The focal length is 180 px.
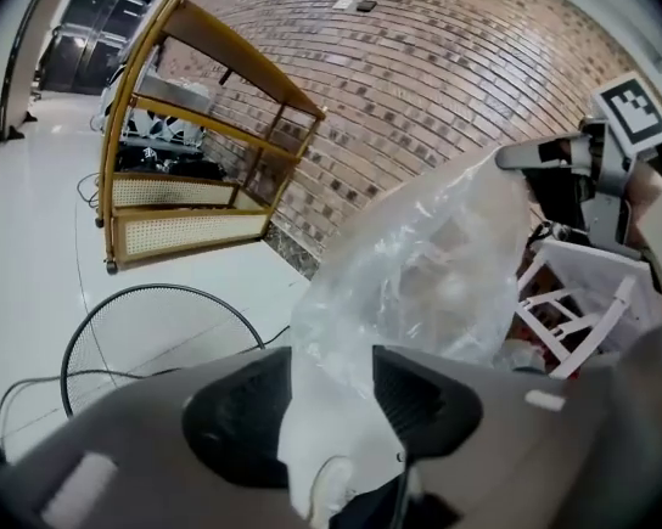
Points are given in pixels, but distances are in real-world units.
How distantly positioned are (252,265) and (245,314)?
255mm

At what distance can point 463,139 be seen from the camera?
20.16 inches

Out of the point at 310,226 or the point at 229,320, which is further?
the point at 310,226

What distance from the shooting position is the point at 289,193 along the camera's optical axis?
83.3 cm

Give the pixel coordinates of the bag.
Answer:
(425, 255)

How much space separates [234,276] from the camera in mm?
626

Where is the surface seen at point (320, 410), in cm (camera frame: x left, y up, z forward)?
(2.8, -39.7, 42.4)

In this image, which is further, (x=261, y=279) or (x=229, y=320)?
(x=261, y=279)

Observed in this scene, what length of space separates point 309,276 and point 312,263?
6.9 centimetres

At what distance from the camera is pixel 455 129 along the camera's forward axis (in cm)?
51.1

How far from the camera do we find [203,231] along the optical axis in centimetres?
55.3

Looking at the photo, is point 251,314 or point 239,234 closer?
point 251,314

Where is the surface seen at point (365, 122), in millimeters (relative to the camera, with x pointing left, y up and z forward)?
(-141, 580, 628)

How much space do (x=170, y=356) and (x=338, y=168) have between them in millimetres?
838

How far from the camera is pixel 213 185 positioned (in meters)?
0.74

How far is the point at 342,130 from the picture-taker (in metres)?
0.67

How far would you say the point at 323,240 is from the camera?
2.706 ft

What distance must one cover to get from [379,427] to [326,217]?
0.81 meters
